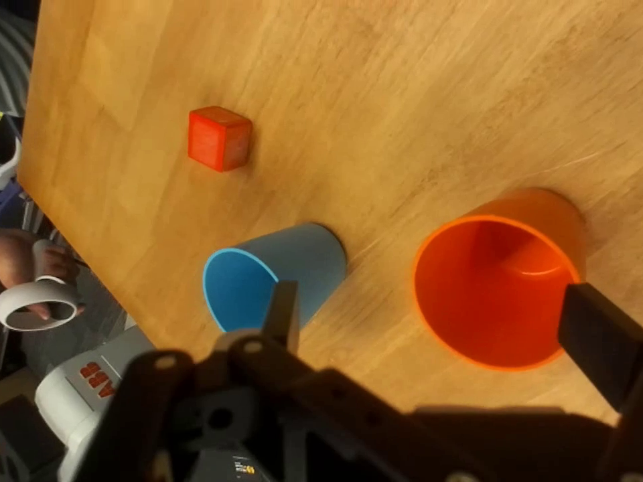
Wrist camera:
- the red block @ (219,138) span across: 4.7 cm.
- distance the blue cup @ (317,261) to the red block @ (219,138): 11.5 cm.
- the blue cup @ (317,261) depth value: 33.1 cm.
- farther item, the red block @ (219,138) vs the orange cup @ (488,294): The red block.
